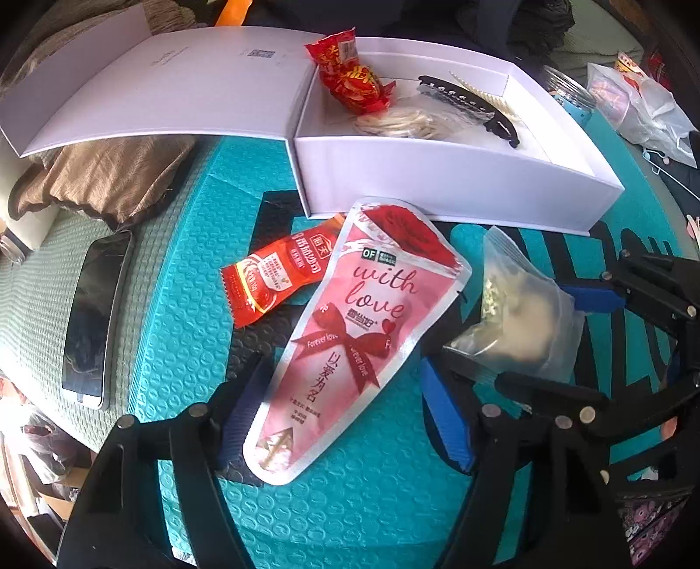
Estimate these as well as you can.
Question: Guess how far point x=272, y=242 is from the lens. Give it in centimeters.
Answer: 15.5

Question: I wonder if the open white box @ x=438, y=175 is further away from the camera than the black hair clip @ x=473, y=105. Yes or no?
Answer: no

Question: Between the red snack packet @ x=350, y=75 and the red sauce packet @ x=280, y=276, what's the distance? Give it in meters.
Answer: 0.175

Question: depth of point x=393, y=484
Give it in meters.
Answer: 0.096

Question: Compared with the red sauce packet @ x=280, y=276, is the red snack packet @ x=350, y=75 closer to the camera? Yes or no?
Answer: no

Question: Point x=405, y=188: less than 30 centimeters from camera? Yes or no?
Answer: yes

